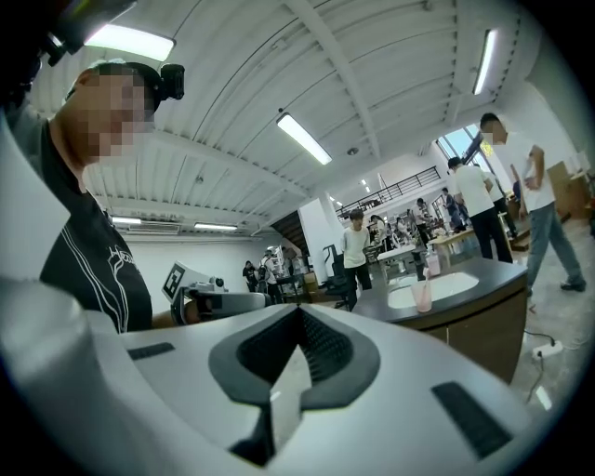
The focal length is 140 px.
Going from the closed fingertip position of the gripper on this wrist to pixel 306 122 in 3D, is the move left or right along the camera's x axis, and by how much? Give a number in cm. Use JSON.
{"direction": "right", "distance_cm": 12.1}

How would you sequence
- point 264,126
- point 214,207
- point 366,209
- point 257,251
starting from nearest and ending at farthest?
point 264,126, point 214,207, point 257,251, point 366,209

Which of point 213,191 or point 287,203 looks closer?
point 213,191

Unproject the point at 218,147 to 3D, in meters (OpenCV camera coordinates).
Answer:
(-1.091, -1.234, 1.598)

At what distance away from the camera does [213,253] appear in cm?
390.4

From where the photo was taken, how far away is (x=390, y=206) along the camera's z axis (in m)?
5.53

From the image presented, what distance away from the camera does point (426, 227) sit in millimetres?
2736

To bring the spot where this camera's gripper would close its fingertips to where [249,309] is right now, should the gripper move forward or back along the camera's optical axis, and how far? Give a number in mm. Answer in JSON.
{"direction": "forward", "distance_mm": 54}

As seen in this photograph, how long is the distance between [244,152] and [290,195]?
1762 mm

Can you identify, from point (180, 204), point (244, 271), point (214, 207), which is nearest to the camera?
point (180, 204)

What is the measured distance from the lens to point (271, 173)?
244.5 cm

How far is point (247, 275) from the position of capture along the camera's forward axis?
437.2 centimetres

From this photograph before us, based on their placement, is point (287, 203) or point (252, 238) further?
point (252, 238)

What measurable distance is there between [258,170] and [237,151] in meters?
0.51

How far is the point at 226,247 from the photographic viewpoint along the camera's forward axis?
4234mm

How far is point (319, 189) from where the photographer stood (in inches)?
128.00

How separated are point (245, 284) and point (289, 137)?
14.273 ft

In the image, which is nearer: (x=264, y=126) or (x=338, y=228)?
(x=264, y=126)

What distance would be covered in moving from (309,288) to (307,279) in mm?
246

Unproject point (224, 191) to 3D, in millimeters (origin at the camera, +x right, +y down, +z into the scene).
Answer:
(-1476, -916, 2562)

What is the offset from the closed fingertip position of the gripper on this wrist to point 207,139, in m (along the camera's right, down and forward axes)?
(-1.159, -1.305, 1.312)

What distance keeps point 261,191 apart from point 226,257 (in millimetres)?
2531

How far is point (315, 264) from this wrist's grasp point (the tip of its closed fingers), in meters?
3.53

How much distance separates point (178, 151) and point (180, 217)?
85.83 inches

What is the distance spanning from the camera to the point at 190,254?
339.2 centimetres

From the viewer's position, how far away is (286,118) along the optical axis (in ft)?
4.00

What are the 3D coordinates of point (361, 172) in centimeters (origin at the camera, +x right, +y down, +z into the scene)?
(135.0, -137.1, 269.9)
